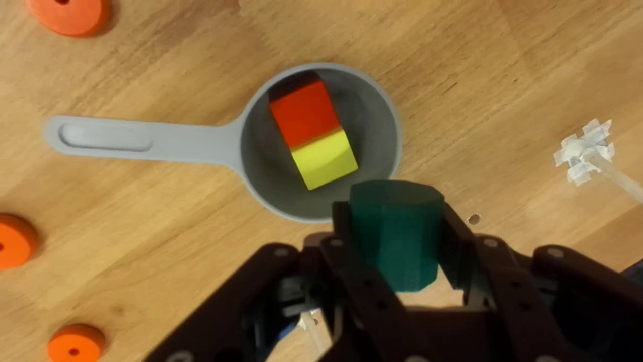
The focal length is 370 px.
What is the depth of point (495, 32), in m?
0.238
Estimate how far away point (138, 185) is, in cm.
23.9
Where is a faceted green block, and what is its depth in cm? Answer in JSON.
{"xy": [396, 206], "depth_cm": 14.3}
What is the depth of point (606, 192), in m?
0.308
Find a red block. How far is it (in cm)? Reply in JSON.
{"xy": [302, 109], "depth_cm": 20.0}
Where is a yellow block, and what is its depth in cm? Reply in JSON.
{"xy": [324, 159], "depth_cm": 21.9}
